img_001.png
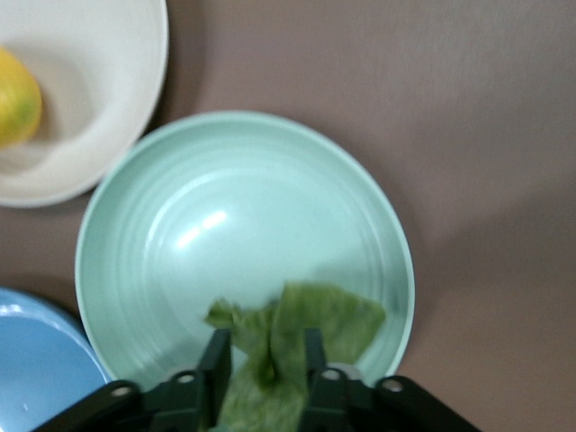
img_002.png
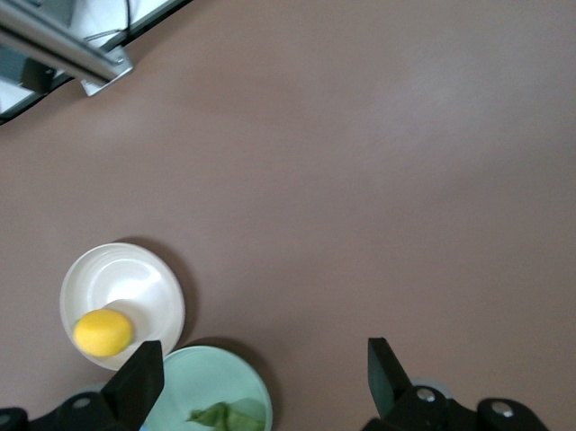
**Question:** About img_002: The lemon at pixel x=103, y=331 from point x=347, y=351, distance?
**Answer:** Just about 34.6 cm.

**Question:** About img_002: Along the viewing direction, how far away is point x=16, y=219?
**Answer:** I'd estimate 55.8 cm.

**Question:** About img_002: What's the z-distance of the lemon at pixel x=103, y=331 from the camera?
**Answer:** The depth is 47.7 cm.

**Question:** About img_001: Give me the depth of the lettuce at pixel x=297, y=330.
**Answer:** 19.3 cm.

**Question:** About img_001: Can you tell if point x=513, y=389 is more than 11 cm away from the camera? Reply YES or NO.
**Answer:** YES

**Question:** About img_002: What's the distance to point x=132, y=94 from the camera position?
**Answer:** The depth is 51.9 cm.

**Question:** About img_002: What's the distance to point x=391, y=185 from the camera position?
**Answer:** 48.7 cm, roughly.

